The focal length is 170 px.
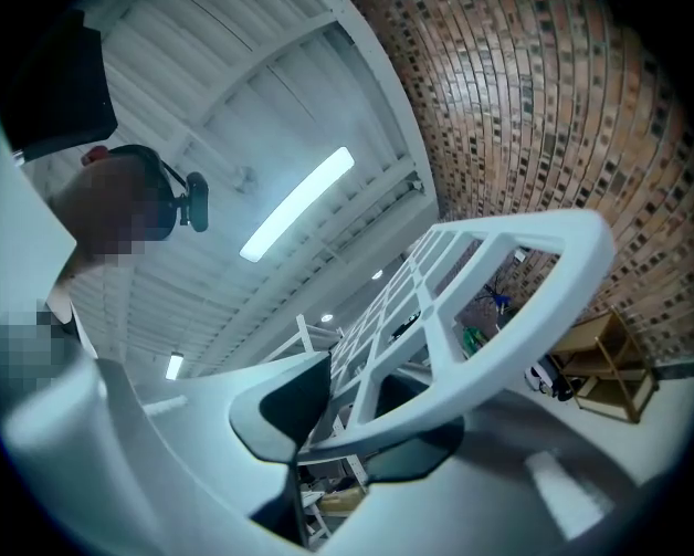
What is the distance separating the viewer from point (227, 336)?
7.476 feet

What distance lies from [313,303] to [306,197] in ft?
4.469

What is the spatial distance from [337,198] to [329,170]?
60.3 cm

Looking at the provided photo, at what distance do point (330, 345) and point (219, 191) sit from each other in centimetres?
174.5

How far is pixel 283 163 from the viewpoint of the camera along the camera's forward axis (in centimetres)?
124.5

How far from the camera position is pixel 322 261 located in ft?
7.227

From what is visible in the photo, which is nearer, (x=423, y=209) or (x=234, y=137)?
(x=234, y=137)

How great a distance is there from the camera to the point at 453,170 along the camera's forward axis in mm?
1096

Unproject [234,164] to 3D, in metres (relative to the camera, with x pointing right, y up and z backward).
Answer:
(-0.942, 0.947, -1.083)

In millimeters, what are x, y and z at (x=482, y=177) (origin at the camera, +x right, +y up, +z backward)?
(964, 710, -886)

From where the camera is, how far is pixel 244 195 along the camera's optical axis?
4.240ft

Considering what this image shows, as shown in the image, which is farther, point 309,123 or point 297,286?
point 297,286

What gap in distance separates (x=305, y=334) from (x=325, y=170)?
1.200 metres

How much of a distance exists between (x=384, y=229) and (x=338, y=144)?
3.447 ft

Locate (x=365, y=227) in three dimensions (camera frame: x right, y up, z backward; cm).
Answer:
(23.4, 65.3, -208.6)

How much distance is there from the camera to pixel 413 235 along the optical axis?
1998 mm

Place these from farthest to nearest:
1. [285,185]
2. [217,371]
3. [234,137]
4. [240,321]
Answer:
[217,371] → [240,321] → [285,185] → [234,137]

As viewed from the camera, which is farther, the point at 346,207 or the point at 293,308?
the point at 293,308

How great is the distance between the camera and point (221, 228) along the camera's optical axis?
4.560ft

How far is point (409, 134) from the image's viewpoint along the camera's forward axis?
1166mm

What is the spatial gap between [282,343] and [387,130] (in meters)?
3.131

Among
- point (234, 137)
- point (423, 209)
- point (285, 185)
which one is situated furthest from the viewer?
point (423, 209)

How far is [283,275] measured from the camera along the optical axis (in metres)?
1.974
